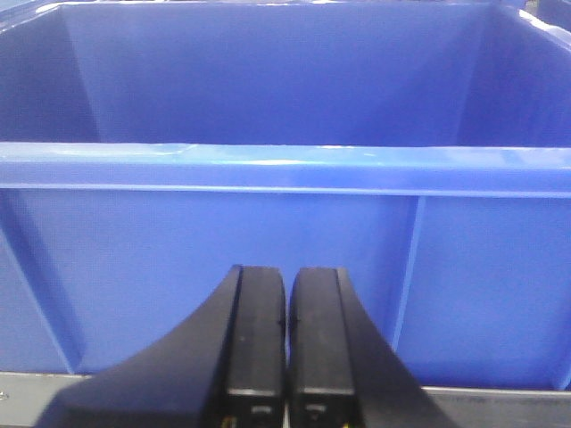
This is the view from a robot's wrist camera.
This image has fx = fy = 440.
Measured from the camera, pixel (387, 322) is 9.8 in away.
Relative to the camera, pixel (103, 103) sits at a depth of 20.5 in.
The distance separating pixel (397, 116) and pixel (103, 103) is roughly 13.4 in.
